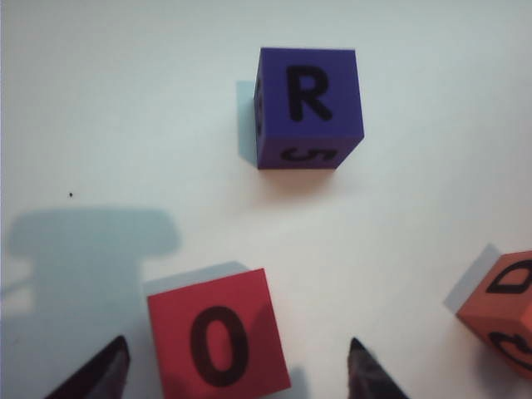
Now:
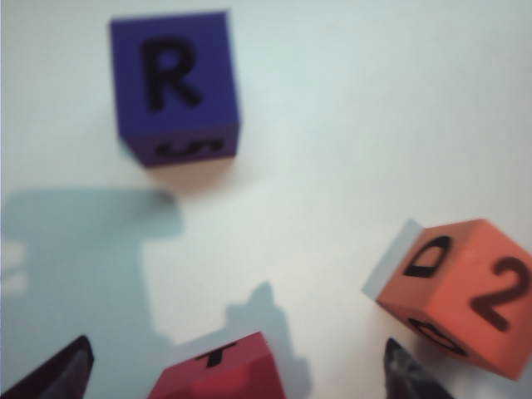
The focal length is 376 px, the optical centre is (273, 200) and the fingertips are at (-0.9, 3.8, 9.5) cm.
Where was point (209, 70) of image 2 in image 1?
[341, 94]
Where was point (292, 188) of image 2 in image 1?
[385, 202]
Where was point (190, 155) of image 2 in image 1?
[305, 161]
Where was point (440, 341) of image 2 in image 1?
[520, 358]
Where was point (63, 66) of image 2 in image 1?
[202, 76]
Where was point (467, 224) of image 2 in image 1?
out of view
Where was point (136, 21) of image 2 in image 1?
[286, 49]
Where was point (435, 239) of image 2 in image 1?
[518, 263]
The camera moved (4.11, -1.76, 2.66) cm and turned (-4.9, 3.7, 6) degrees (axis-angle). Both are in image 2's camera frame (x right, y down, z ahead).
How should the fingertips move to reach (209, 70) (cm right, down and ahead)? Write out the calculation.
Same point in image 1: (341, 94)
Lens distortion: small
Corrected for the turn = (341, 94) rotated by (4.9, -3.7, -6) degrees = (304, 54)
Parallax in x = 304 - 209 = 95 px
Pixels from centre = 304 - 273 = 31 px
Depth = (focal length · move right - pixels from centre · move ahead) / parallax = (376 · 4.11 - 31 · 2.66) / 95 = (1545.36 - 82.46) / 95 = 1462.9 / 95 = 15.4 cm
Right of the camera = (x - centre x) · depth / focal length = (209 - 273) · 15.4 / 376 = -2.6 cm
Down from the camera = (y - centre y) · depth / focal length = (70 - 200) · 15.4 / 376 = -5.3 cm
Offset = (right, down, depth) - fingertips = (-2.6, -5.3, 15.4) - (-0.9, 3.8, 9.5) = (-1.7, -9.1, 5.9) cm
Between the fingers? no
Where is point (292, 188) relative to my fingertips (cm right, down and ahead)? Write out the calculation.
Same point in image 1: (385, 202)
Lens distortion: small
Corrected for the turn = (385, 202) rotated by (4.9, -3.7, -6) degrees = (357, 160)
Parallax in x = 357 - 292 = 65 px
Pixels from centre = 357 - 273 = 84 px
Depth = (focal length · move right - pixels from centre · move ahead) / parallax = (376 · 4.11 - 84 · 2.66) / 65 = (1545.36 - 223.44) / 65 = 1321.92 / 65 = 20.3 cm
Right of the camera = (x - centre x) · depth / focal length = (292 - 273) · 20.3 / 376 = 1.0 cm
Down from the camera = (y - centre y) · depth / focal length = (188 - 200) · 20.3 / 376 = -0.6 cm
Offset = (right, down, depth) - fingertips = (1.0, -0.6, 20.3) - (-0.9, 3.8, 9.5) = (1.9, -4.4, 10.8) cm
Between the fingers? no
